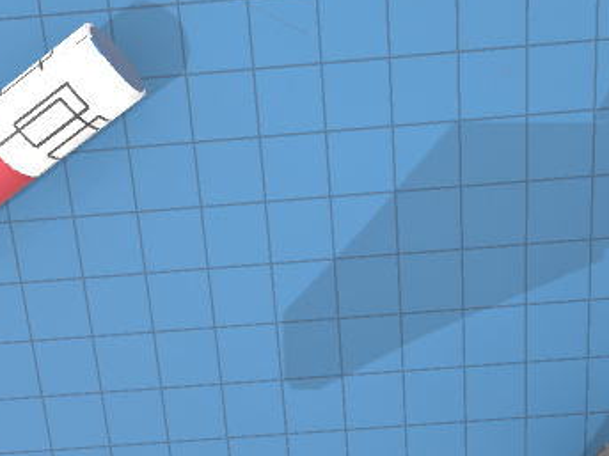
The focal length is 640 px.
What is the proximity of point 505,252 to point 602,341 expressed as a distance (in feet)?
0.088

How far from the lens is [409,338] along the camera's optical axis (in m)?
0.123

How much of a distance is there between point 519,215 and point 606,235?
17 mm

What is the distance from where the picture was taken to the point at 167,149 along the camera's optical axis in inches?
4.47

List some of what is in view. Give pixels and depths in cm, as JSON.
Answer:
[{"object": "battery", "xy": [0, 148], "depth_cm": 9.9}]

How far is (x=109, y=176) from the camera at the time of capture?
114mm

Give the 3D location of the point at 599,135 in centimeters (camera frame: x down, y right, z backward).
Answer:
(-1.6, 5.2, -11.5)

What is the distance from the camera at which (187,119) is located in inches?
4.42

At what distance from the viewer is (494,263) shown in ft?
0.393

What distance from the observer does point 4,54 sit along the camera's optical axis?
109 mm

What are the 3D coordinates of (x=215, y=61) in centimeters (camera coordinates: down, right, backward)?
(-2.9, -1.5, -11.0)

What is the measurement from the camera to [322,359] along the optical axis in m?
0.124

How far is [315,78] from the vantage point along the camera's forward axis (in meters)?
0.111
